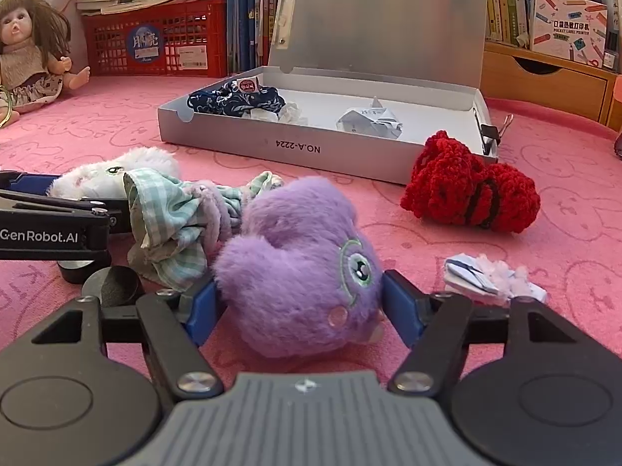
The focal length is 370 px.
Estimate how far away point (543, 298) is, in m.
0.158
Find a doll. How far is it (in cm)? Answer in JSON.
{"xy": [21, 33], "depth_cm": 45.4}
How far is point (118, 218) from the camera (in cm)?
17.4
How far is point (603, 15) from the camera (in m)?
0.355
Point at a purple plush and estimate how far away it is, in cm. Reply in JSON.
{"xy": [298, 279], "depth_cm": 11.7}
